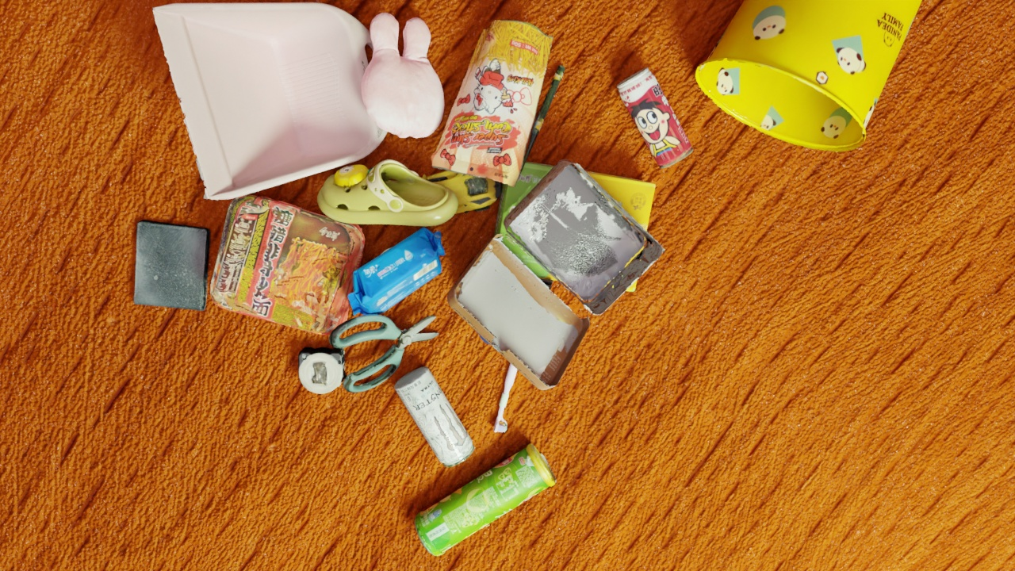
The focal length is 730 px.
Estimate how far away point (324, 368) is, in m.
1.04
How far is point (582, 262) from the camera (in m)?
0.88
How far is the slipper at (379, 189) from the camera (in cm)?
96.1
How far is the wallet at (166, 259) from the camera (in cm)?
102.1
